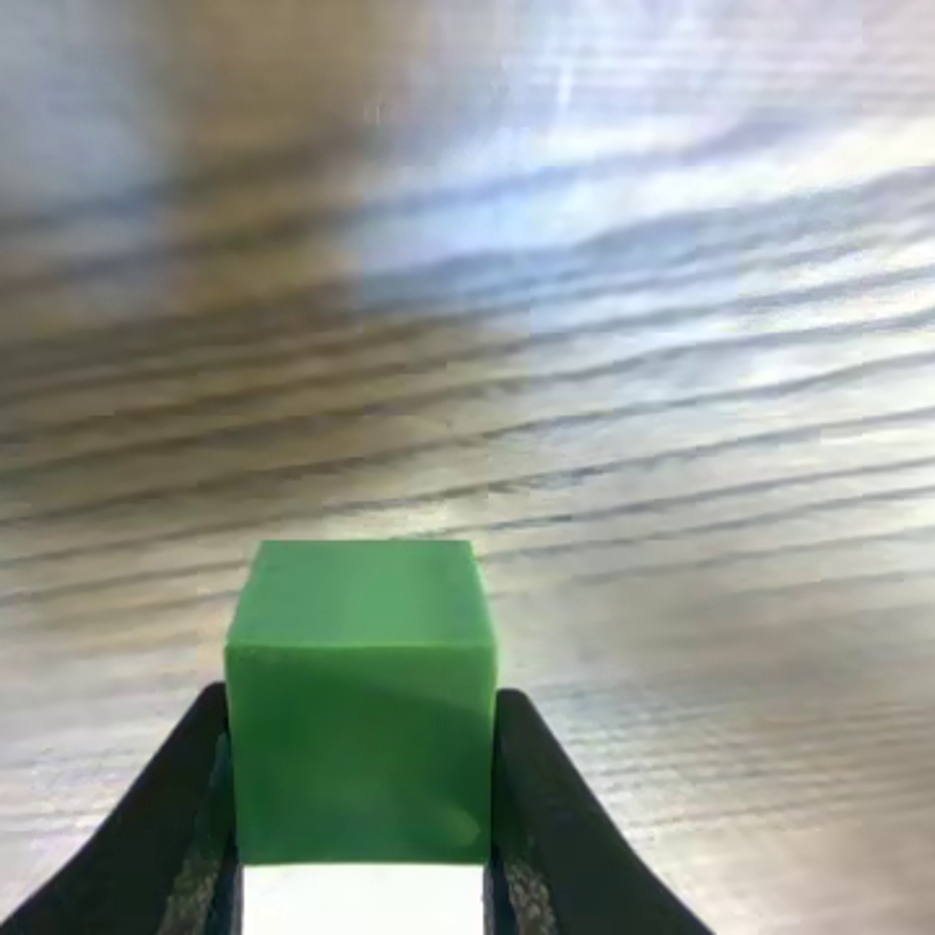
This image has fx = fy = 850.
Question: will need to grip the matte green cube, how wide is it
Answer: approx. 2.5 centimeters

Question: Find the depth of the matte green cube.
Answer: approx. 8.0 centimeters

